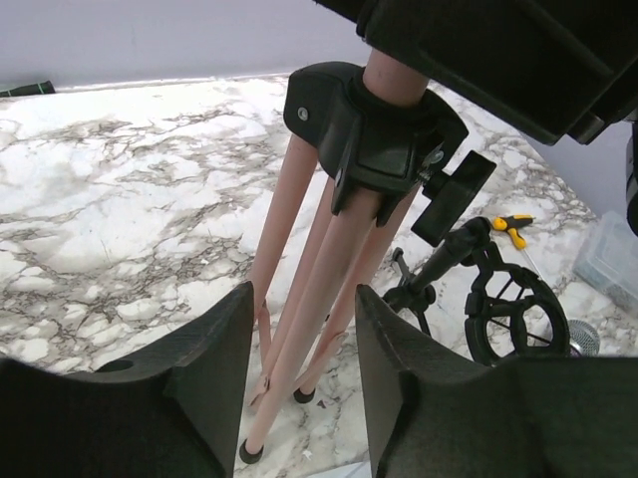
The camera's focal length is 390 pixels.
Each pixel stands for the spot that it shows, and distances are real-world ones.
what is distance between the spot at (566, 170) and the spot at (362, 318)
approximately 0.755 m
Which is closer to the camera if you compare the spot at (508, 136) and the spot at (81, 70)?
the spot at (81, 70)
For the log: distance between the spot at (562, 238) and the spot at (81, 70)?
approximately 0.752 m
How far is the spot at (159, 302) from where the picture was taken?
approximately 0.398 m
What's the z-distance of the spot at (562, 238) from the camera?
approximately 0.616 m
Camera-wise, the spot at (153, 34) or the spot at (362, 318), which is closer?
the spot at (362, 318)
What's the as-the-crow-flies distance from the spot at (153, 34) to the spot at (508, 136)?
approximately 0.628 m
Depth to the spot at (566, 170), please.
approximately 0.717 m
